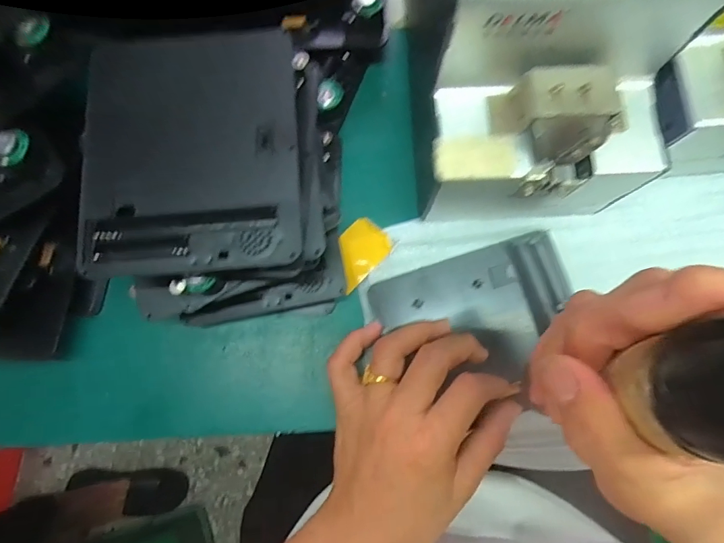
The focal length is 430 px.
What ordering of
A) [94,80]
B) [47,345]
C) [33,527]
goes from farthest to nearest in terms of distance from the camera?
[33,527]
[47,345]
[94,80]

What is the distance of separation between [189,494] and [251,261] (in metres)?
0.942

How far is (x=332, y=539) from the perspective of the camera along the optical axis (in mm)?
239

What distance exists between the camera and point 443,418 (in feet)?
0.766

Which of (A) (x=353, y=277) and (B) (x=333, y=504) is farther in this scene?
(A) (x=353, y=277)

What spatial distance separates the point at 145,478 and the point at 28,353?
0.816 meters

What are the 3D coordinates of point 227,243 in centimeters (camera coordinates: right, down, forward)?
(-6.6, -1.4, 21.3)

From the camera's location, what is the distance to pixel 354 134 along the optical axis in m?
0.326

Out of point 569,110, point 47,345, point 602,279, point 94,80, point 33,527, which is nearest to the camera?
point 569,110

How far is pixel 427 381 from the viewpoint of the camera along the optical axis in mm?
247

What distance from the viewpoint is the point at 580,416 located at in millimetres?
146

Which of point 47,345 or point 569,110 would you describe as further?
point 47,345

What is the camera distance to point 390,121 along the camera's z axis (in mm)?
339

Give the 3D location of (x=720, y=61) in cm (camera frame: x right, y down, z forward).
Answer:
(20.2, -11.8, 24.3)

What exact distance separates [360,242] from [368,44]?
0.143m

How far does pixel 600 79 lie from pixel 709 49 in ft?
0.281

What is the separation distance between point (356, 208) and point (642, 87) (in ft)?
0.618

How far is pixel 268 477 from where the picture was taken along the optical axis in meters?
0.489

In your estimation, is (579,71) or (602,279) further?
(602,279)

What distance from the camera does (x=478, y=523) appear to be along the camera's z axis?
0.340m

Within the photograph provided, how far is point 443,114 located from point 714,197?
0.213 meters

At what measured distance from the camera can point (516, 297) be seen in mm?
295

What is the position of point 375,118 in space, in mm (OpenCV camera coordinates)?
(10, -118, 333)
